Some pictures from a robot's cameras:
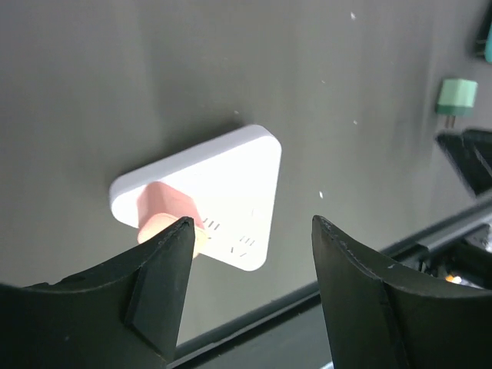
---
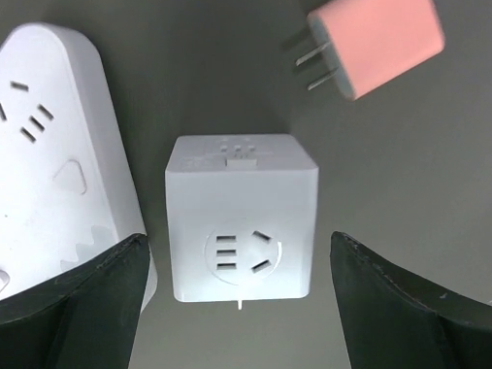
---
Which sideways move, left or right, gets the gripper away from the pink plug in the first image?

Right

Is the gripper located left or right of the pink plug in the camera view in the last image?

Left

